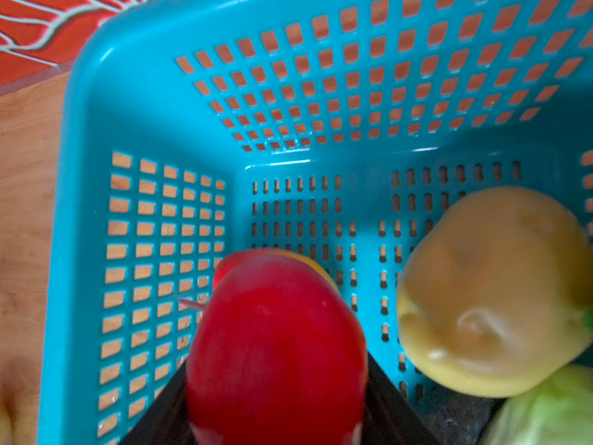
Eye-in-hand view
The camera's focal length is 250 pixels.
Can you measure the surface at column 308, row 332 to the surface at column 59, row 389?
Answer: 4.4 inches
Can you measure the surface at column 460, row 125 to the surface at column 566, row 267?
Answer: 3.1 inches
Can you measure the surface at column 53, row 176 to the surface at column 283, row 236?
Answer: 11.1 inches
What distance separates the surface at column 308, row 332 from the camera?
Answer: 2.6 inches
depth from camera for the surface at column 53, row 176
Answer: 10.2 inches
Depth of the surface at column 59, row 389 from the viewer?
Answer: 3.8 inches
